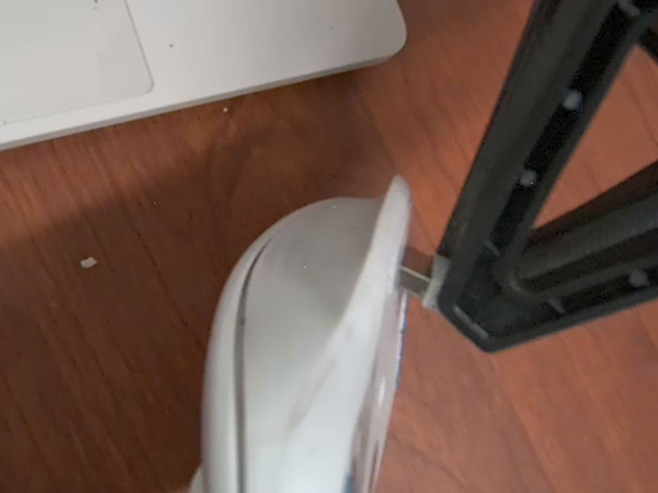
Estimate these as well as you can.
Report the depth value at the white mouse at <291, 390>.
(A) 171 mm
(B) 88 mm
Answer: B
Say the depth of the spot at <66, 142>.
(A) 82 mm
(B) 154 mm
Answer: B
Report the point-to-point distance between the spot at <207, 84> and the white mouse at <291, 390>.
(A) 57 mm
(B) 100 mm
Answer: B
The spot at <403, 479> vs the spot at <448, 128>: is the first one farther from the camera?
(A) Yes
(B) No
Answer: B
